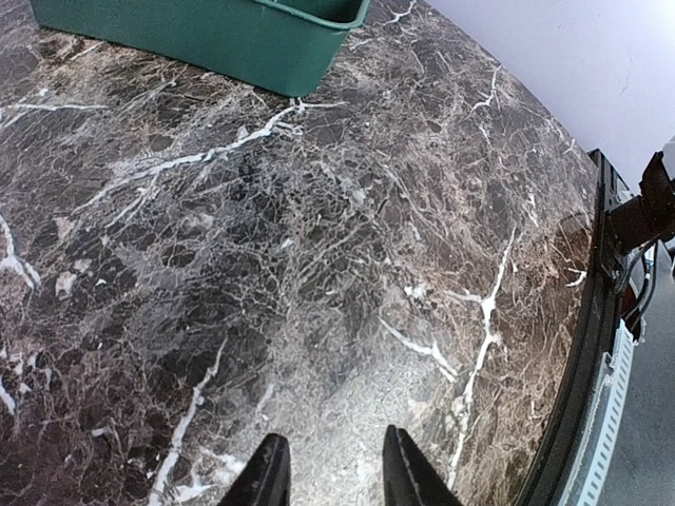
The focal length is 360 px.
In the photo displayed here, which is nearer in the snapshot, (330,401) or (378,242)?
(330,401)

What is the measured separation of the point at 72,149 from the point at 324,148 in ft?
0.602

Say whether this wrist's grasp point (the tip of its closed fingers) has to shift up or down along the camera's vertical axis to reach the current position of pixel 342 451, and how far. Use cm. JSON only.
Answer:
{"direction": "down", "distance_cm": 6.1}

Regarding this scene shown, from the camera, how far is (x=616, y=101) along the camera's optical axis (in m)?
0.446

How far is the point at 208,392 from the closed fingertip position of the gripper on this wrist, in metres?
0.109

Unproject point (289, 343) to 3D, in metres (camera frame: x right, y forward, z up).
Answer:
(-0.022, 0.201, -0.050)

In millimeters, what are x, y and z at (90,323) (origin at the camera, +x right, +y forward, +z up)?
(-129, 164, -37)

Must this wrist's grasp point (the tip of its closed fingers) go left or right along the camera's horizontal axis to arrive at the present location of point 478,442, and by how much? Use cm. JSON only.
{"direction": "right", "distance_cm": 10.3}

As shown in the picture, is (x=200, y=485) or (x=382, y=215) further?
(x=382, y=215)

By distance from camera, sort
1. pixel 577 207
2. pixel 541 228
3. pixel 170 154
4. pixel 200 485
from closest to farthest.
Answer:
pixel 200 485 → pixel 170 154 → pixel 541 228 → pixel 577 207

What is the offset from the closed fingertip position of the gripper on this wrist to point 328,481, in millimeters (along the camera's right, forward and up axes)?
(-2, 86, -76)

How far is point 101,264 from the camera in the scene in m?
0.178

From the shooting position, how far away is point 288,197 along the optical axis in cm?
23.8

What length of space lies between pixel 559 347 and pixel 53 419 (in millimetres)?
386

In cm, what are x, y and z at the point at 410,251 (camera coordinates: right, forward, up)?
(5.9, 25.8, 0.2)

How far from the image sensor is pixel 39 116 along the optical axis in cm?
19.1

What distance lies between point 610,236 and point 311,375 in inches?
16.96

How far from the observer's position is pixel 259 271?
21.1cm

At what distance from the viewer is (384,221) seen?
0.260 meters

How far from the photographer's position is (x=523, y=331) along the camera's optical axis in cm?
27.1

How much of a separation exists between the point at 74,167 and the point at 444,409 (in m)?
0.291

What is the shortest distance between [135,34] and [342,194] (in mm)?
213

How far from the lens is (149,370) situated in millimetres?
168

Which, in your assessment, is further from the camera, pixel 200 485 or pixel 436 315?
pixel 436 315

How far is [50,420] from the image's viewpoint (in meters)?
0.136

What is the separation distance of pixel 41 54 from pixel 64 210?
16.9cm

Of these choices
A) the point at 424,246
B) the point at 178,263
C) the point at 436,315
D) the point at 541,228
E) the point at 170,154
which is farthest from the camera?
the point at 541,228
